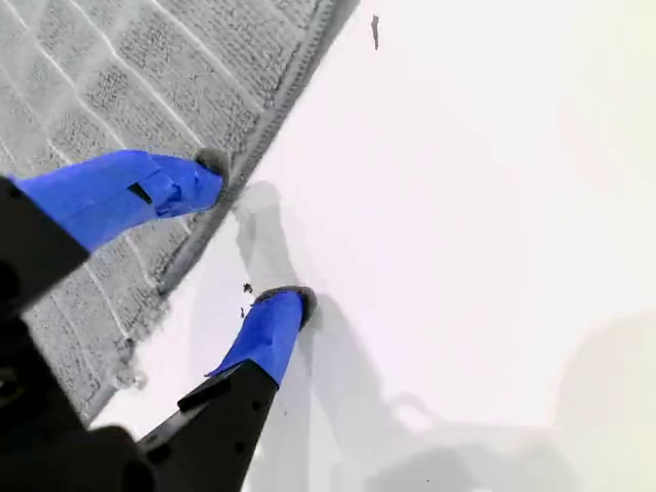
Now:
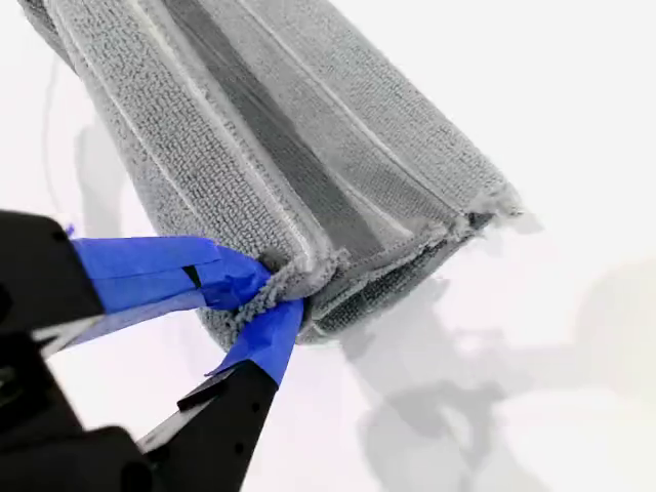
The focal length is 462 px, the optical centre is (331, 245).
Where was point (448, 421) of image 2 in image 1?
out of view
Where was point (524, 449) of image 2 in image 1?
out of view
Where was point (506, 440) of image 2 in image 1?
out of view
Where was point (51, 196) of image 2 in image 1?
out of view
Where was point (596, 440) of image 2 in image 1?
out of view
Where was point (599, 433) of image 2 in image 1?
out of view
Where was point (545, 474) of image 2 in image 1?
out of view
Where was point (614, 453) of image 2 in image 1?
out of view
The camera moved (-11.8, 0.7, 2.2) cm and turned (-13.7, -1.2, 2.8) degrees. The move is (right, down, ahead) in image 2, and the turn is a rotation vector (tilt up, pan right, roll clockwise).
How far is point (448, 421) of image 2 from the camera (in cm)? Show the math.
In image 1: out of view, so can't triangulate
Depth ≈ 18.5 cm
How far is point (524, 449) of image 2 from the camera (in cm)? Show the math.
In image 1: out of view, so can't triangulate
Depth ≈ 17.3 cm
